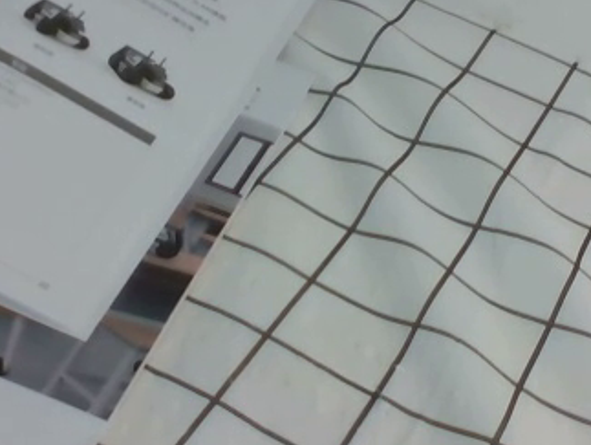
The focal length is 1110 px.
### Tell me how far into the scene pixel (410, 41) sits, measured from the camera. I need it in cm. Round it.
Approx. 58 cm

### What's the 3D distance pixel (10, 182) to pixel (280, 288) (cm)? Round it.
Approx. 11 cm

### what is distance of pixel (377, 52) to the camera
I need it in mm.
Approx. 563 mm

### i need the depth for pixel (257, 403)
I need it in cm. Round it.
Approx. 39 cm

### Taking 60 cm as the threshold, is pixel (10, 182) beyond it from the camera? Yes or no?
No

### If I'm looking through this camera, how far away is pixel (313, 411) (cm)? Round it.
Approx. 39 cm

